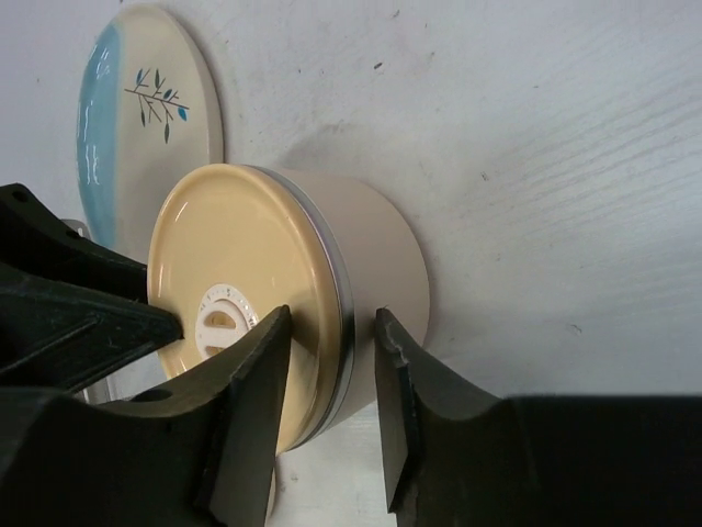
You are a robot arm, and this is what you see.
How far off is the spot at column 308, row 158 from the spot at column 251, row 422, in cm?
16.7 cm

depth from camera for the spot at column 292, row 27
Use cm.
22.6 cm

Can you tell how far the spot at column 25, row 346 is from the camera, in cm?
18.9 cm

The spot at column 385, row 320 and the spot at column 292, row 27: distance, in cm?
17.8 cm

Does the camera see the spot at column 251, row 422 at a greater distance than the spot at column 385, row 320?
No

How far apart are the spot at column 589, row 303 and the spot at column 7, row 224 in real space, point to point, in cm?
27.0 cm

Is the spot at column 308, row 158 less than 60 cm away from where the picture was taken?
Yes

